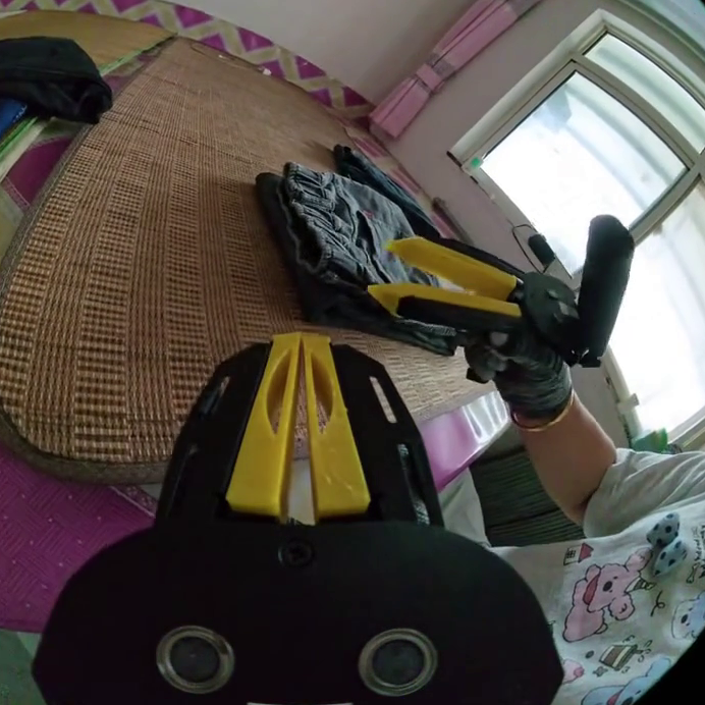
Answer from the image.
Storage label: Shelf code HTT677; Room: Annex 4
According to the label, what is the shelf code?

HTT677.

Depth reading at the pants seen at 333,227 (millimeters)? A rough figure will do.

The camera is separated from the pants seen at 333,227 by 348 millimetres.

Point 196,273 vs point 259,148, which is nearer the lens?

Depth-wise, of point 196,273 and point 259,148, the nearer is point 196,273.

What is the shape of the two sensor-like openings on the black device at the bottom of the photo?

Circular.

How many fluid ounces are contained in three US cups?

Three US cups contain 24 US fluid ounces.

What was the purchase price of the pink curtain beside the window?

The photo cannot tell.

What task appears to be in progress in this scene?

Folding or arranging clothing.

